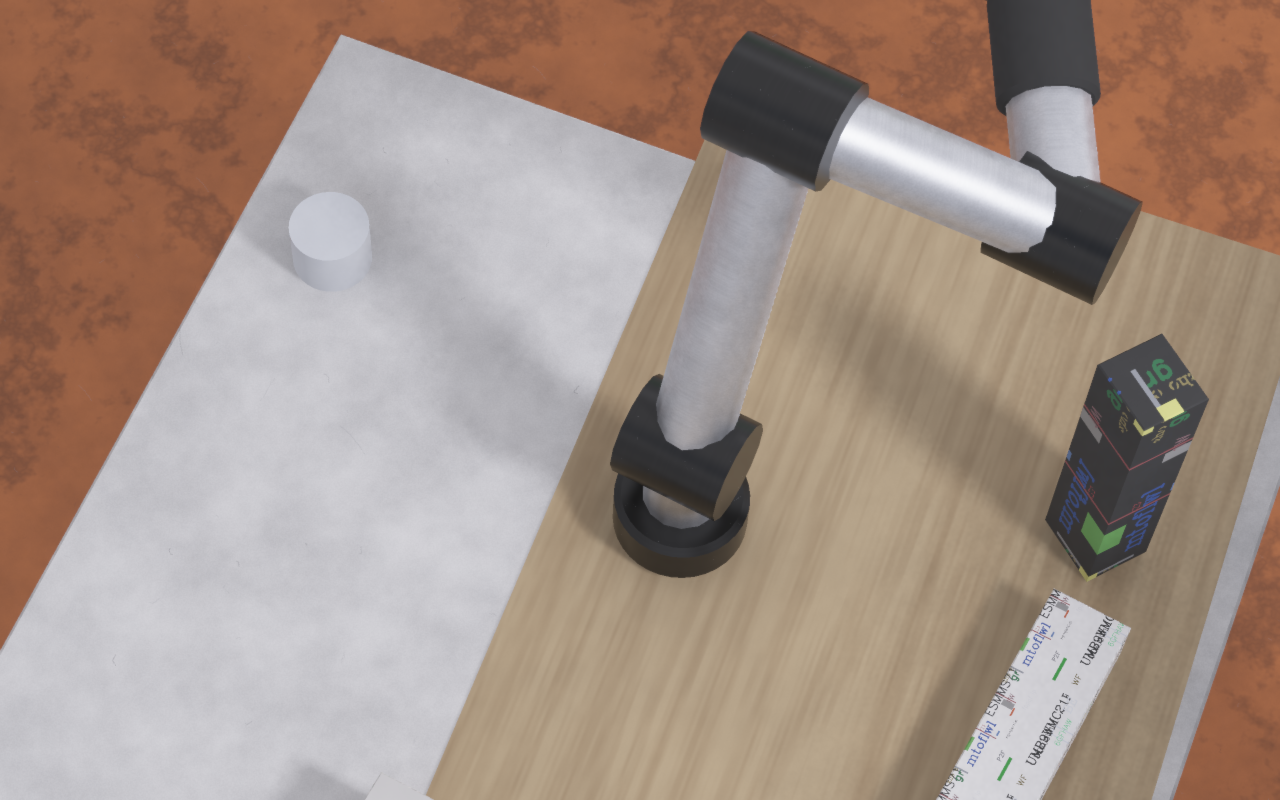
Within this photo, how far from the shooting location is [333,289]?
181.5cm

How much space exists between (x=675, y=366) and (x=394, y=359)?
24.4cm

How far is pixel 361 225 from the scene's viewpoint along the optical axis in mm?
1798

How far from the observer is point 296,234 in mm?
1793

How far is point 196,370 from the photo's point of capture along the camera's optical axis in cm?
178.9

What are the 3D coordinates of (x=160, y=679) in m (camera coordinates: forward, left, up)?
(1.696, 0.267, -0.156)

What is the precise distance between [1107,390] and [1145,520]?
0.435ft

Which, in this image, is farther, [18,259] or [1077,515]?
[18,259]

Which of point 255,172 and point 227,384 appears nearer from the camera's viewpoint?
point 227,384

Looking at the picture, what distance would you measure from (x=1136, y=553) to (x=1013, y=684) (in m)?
0.13

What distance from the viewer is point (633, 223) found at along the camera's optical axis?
6.058ft

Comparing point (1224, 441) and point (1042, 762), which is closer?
point (1042, 762)

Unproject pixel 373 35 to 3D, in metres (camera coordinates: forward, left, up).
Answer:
(2.976, 0.261, 0.357)

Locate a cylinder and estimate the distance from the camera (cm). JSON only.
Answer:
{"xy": [330, 241], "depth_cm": 179.2}

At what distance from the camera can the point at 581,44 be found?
2.98 meters

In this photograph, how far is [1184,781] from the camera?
103.65 inches

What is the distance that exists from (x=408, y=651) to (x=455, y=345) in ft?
0.65

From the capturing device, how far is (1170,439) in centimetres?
160.9
